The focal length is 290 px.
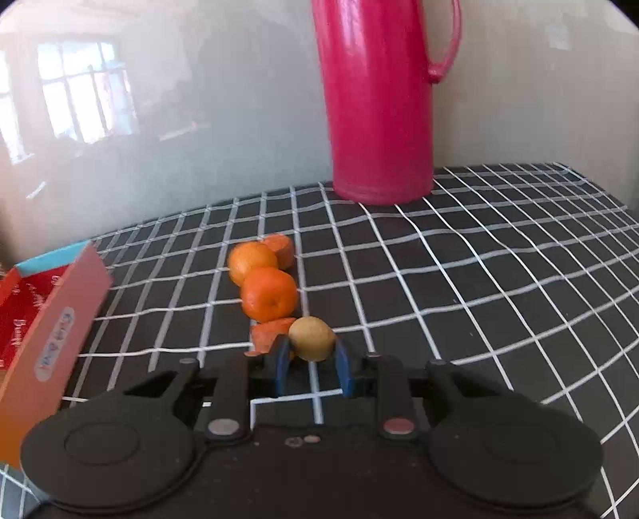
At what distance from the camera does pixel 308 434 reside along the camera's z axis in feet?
0.180

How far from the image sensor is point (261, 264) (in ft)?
0.716

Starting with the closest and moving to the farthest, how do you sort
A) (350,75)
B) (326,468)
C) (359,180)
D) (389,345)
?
(326,468) → (389,345) → (350,75) → (359,180)

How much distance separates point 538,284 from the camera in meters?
0.197

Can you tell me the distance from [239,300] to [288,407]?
106 mm

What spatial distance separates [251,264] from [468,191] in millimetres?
291

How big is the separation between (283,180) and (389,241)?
0.210m

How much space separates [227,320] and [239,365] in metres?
0.141

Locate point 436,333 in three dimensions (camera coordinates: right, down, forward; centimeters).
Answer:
(8.2, 4.2, 18.3)

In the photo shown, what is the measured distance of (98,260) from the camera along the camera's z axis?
25.5cm

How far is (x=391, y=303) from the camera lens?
0.691 ft

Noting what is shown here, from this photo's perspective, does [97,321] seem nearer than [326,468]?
No

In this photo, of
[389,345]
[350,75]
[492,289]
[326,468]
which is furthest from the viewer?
[350,75]

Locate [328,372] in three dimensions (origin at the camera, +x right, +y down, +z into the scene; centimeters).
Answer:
(0.9, 6.2, 17.3)

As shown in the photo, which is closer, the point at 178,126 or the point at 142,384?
the point at 142,384

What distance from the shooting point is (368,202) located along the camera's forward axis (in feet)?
1.089

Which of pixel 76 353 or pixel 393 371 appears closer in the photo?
pixel 393 371

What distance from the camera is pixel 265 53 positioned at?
1.012ft

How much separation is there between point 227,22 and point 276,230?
0.292m

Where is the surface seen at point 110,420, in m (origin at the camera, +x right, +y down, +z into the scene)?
(-0.046, 0.034, 0.050)

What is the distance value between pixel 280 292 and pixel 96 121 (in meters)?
0.408

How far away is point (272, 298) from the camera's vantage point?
7.59 inches

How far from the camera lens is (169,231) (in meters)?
0.356
